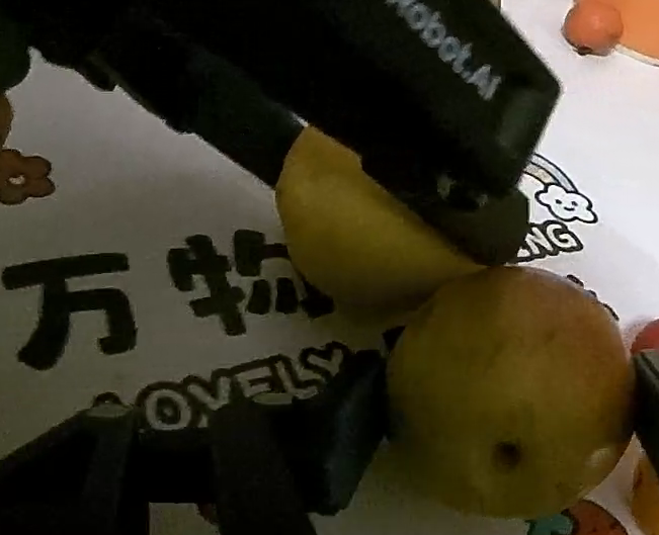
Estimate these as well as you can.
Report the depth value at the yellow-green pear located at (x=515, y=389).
4.7 inches
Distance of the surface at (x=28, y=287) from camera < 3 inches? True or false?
False
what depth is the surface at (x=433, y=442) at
4.9 inches
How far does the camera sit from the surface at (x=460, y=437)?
4.8 inches
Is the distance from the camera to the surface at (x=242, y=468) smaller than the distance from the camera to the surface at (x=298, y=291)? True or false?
True
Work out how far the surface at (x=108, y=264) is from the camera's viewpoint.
7.6 inches
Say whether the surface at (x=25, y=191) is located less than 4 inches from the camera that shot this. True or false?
False
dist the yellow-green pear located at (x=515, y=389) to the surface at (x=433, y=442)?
0.7 inches
